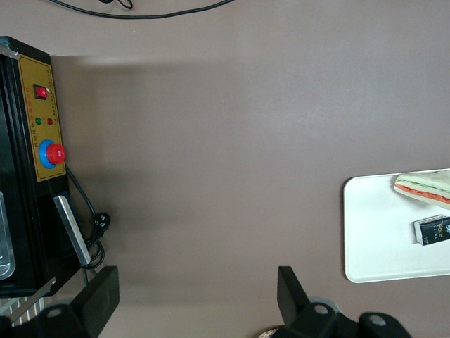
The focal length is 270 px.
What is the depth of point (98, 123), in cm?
56.2
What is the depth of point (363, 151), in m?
0.595
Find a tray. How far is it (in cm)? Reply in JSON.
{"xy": [383, 251], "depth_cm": 63.1}
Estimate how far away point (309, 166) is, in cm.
59.7
